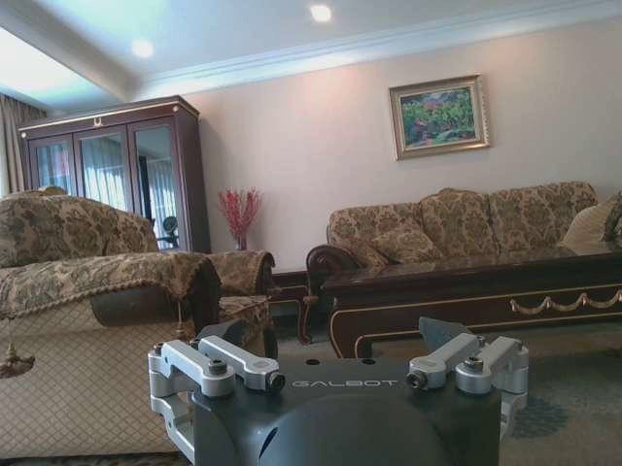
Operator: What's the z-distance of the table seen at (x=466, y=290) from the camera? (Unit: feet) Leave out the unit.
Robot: 4.3
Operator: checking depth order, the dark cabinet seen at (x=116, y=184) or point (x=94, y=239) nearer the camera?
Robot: point (x=94, y=239)
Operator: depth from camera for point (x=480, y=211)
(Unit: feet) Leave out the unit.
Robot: 10.1
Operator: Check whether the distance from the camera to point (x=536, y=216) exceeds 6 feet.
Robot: yes
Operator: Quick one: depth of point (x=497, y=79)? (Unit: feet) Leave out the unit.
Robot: 11.0
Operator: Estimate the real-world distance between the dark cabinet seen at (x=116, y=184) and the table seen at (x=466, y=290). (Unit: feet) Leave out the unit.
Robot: 10.4
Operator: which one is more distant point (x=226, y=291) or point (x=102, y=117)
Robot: point (x=102, y=117)
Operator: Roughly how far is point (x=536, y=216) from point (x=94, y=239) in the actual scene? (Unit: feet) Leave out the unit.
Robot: 9.8
